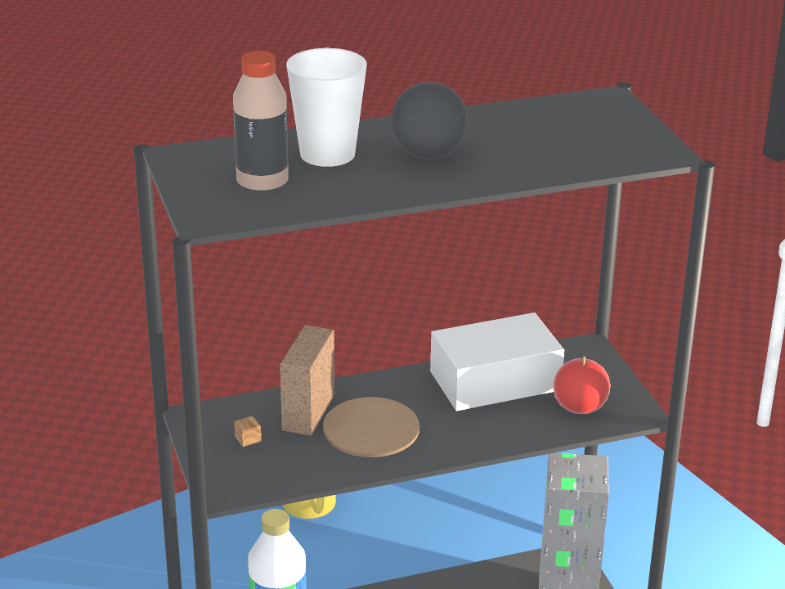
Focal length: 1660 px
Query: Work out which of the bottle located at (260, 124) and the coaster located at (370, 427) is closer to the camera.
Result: bottle
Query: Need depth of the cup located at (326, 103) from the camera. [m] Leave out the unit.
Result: 1.52
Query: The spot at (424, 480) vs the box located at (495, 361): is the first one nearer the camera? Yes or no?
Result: no
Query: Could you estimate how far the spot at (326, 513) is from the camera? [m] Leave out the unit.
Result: 2.10
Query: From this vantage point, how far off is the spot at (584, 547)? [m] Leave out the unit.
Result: 1.86
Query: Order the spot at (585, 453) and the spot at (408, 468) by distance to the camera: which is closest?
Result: spot at (408, 468)
